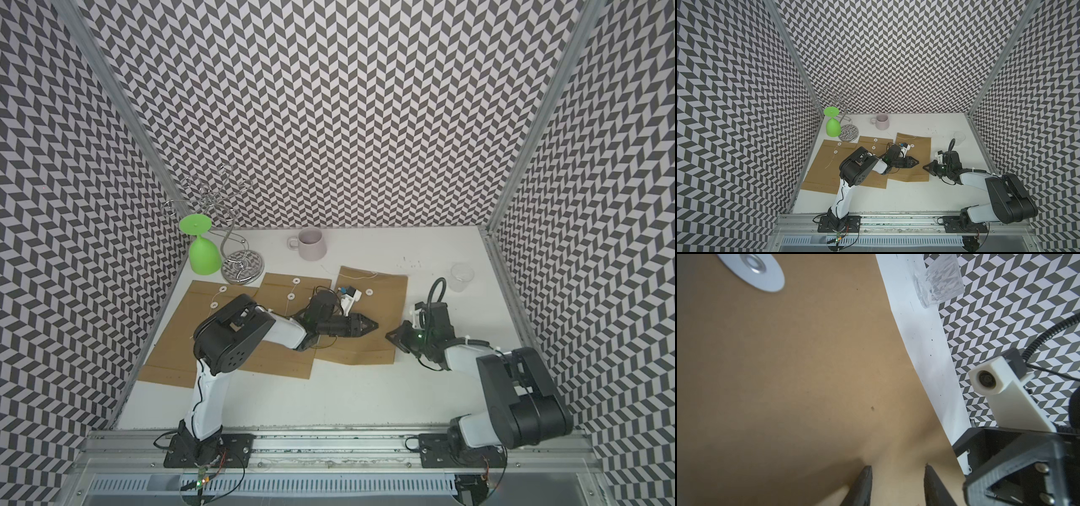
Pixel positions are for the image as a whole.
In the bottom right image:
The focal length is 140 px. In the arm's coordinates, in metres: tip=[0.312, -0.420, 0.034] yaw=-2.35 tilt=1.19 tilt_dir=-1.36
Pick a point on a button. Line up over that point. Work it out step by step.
Button: at (753, 267)
Spot straight below the gripper: (875, 468)
Offset right in the image ≈ -0.094 m
Offset up in the image ≈ 0.093 m
Image right, in the arm's axes = (cos(yaw), sin(yaw)) = (cos(-2.35), sin(-2.35)) = (-0.703, -0.711)
Image up, in the arm's axes = (-sin(yaw), cos(yaw)) = (0.711, -0.703)
Move = offset right * image right + offset up * image up = -0.094 * (-0.703, -0.711) + 0.093 * (0.711, -0.703) = (0.132, 0.001) m
New position = tip + move = (0.312, -0.420) + (0.132, 0.001) = (0.444, -0.419) m
Distance to move = sqrt(0.132^2 + 0.001^2) = 0.132 m
Lined up before moving (within 0.02 m)? 0.132 >= 0.02, so no
